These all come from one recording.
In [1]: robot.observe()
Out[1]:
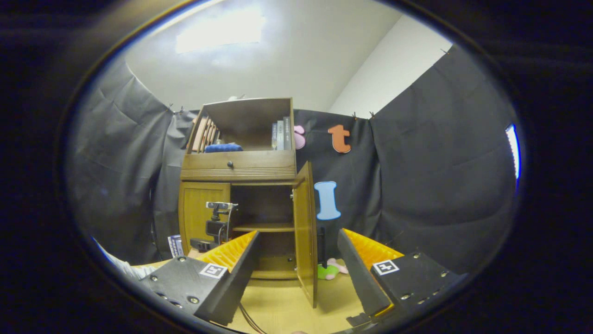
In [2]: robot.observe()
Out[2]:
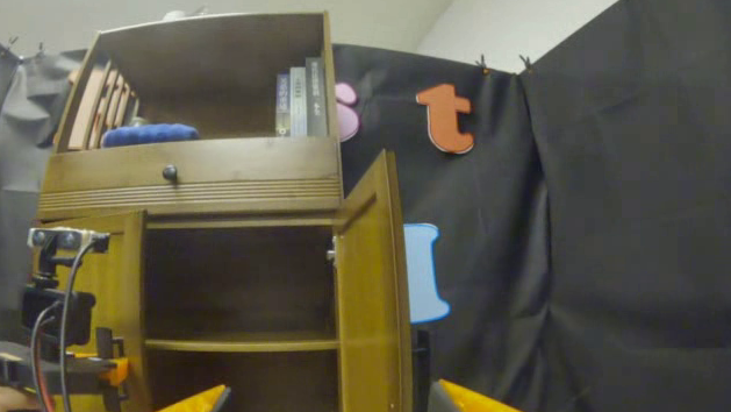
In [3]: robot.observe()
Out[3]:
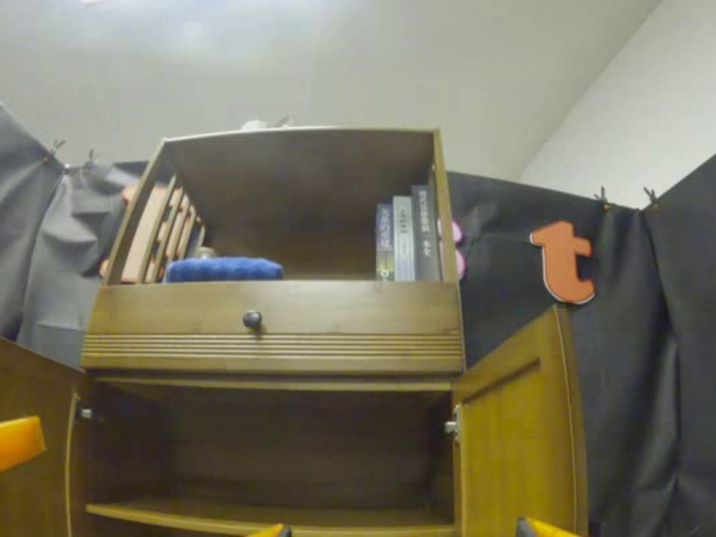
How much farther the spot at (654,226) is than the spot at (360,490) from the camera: 450 mm.
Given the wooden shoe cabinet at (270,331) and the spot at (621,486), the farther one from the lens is the spot at (621,486).
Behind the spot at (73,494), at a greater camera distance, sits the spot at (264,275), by 244 mm.
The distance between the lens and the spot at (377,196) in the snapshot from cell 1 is 1040 mm.
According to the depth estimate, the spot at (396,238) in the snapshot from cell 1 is 812 mm from the camera.
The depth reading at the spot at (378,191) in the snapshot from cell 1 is 1054 mm.
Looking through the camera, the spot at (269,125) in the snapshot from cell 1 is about 1050 mm away.
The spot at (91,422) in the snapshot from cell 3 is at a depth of 517 mm.
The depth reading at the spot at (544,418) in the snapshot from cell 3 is 275 mm.
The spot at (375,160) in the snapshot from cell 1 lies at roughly 1147 mm from the camera.
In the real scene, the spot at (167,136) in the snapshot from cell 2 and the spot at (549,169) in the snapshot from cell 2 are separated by 1198 mm, point to point.
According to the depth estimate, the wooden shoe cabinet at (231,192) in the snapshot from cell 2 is 589 mm from the camera.
